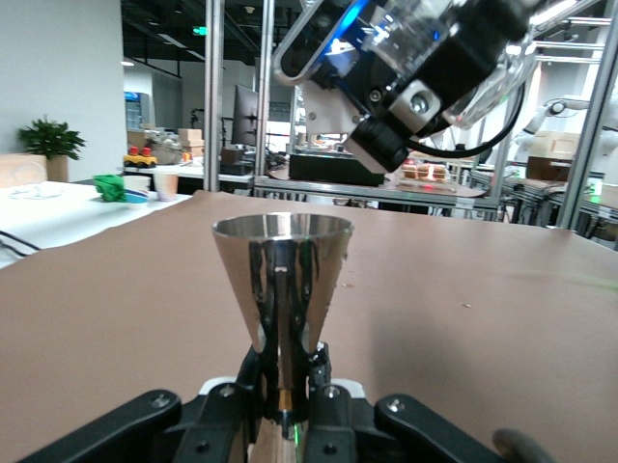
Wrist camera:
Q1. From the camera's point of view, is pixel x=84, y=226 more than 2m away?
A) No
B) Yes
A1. A) No

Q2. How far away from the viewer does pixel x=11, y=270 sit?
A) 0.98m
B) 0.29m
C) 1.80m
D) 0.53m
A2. D) 0.53m

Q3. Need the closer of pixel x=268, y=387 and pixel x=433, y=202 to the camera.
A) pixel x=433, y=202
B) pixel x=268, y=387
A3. B) pixel x=268, y=387

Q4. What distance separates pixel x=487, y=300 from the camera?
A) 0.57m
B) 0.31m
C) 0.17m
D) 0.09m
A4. A) 0.57m

